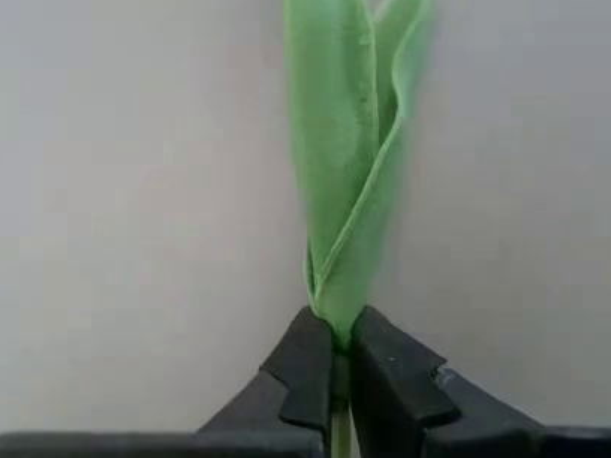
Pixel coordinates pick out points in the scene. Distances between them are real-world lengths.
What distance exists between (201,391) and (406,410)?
0.263ft

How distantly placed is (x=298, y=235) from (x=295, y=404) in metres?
0.074

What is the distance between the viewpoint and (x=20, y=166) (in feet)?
0.445

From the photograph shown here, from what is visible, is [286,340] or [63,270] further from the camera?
[63,270]

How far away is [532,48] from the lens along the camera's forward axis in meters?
0.140

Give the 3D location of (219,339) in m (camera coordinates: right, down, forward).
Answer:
(-0.023, 0.030, 0.129)

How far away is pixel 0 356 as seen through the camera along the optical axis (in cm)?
12.8

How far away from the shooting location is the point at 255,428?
5.6cm

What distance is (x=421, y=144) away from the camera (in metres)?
0.136

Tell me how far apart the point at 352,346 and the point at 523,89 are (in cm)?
9.6

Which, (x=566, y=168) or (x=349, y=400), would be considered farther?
(x=566, y=168)

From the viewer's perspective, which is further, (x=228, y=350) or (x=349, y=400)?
(x=228, y=350)

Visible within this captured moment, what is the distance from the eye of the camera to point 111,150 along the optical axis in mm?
136

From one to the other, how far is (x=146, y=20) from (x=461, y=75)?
0.093 m

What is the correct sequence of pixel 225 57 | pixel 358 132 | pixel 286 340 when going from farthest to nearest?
pixel 225 57, pixel 358 132, pixel 286 340

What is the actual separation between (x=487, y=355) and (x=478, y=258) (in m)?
0.026

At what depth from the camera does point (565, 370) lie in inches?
5.00

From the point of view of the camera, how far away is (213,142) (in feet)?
0.448

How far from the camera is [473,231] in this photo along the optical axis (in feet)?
0.435

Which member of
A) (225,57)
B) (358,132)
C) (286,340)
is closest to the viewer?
(286,340)

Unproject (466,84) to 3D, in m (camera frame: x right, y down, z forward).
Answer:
(0.045, -0.040, 0.139)

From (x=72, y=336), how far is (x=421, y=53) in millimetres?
123

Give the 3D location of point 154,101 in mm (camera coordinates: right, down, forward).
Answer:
(-43, -37, 139)
